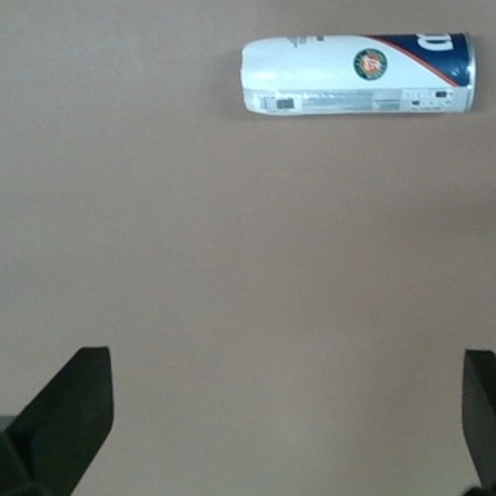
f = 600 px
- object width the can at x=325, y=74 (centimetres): 6.8
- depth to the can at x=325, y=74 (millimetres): 537
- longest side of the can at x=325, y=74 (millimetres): 209
